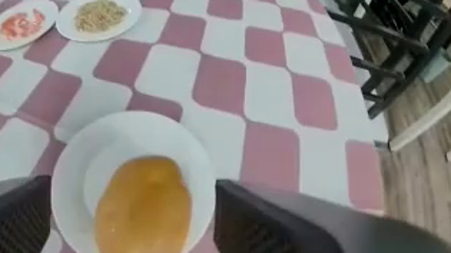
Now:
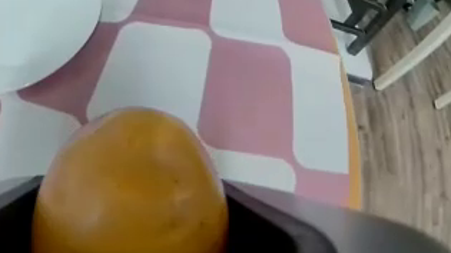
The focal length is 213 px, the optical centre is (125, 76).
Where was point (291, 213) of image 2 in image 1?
on the gripper
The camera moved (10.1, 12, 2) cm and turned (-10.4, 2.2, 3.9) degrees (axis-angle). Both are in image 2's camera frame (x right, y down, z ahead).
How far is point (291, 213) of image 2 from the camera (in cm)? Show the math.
Same point in image 1: it moves with the camera, so can't triangulate
Depth ≈ 5.9 cm
